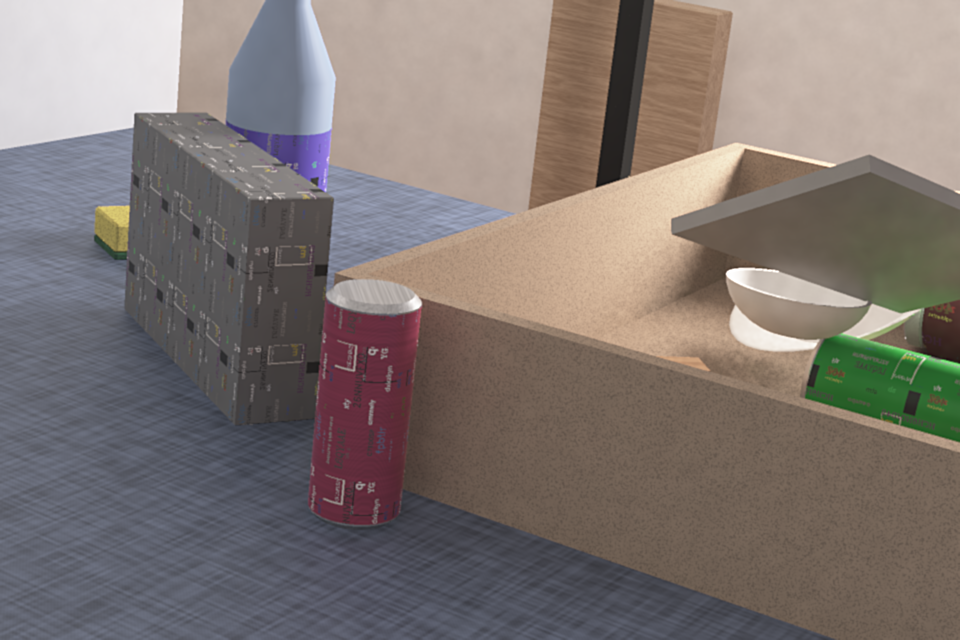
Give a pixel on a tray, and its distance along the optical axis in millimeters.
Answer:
(845, 233), 1111 millimeters

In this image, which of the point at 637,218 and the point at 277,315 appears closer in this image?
the point at 277,315

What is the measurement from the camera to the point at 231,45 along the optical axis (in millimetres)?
4326

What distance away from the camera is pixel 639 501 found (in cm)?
100.9

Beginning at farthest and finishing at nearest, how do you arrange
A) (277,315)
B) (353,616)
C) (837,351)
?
(837,351) > (277,315) > (353,616)

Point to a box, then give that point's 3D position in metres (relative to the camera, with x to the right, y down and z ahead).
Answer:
(228, 265), at (-0.159, -0.034, 1.153)

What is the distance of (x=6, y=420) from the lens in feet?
3.70

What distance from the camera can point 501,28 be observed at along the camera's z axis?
424.6 cm

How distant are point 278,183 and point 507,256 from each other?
0.17m

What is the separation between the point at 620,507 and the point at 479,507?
3.66 inches

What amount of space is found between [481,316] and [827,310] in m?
0.28

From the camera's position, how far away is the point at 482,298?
4.014 feet

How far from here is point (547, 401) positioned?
1027 millimetres

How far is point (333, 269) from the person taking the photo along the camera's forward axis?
1.51 meters

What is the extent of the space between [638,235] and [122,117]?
2.325ft

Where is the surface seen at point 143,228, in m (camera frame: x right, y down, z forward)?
(-0.240, -0.065, 1.302)

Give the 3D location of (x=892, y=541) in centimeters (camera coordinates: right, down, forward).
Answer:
(21.1, 11.3, 93.7)

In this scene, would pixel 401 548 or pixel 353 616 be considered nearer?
pixel 353 616

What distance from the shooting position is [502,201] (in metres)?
4.37
